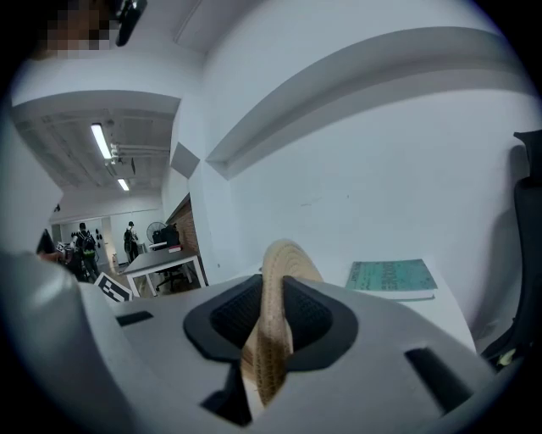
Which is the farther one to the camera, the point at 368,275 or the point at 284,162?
the point at 284,162

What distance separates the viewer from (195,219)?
99.4 cm

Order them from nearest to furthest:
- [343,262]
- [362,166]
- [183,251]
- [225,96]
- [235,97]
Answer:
[362,166] < [343,262] < [235,97] < [225,96] < [183,251]

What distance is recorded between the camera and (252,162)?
2.284 feet

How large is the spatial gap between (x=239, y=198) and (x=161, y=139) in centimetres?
312.9

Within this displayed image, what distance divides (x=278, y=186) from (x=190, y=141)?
69.9 cm

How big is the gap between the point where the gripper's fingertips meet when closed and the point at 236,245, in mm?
835

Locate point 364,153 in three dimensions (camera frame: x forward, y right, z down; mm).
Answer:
(348, 311, -194)

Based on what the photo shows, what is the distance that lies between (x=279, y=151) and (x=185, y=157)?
2.342ft

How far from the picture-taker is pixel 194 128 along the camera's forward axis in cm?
74.5

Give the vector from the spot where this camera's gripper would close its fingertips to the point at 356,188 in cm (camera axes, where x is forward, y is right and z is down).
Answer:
(28.0, 29.7, -13.3)

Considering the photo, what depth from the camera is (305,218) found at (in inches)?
20.86

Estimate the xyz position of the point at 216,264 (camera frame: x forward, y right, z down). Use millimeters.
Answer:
(790, -371, 352)

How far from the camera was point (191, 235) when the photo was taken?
6.214ft

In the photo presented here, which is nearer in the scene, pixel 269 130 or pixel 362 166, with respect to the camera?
pixel 362 166

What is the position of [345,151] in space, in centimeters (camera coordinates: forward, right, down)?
(38.9, 26.0, -21.4)

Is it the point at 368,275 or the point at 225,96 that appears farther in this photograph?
the point at 225,96

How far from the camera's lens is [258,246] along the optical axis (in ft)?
2.471

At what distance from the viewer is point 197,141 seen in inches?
30.02

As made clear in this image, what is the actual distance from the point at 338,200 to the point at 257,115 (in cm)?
49.8

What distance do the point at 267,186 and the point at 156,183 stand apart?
5809 millimetres

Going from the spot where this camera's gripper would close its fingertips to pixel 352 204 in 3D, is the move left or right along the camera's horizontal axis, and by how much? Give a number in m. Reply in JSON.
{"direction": "right", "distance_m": 0.291}

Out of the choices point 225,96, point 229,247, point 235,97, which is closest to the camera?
point 235,97

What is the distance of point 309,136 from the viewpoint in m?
0.464

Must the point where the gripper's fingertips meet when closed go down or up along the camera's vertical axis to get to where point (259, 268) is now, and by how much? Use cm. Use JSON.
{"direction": "down", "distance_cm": 23.8}

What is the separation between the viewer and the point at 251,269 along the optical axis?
0.628 metres

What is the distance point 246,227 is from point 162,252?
1.619 meters
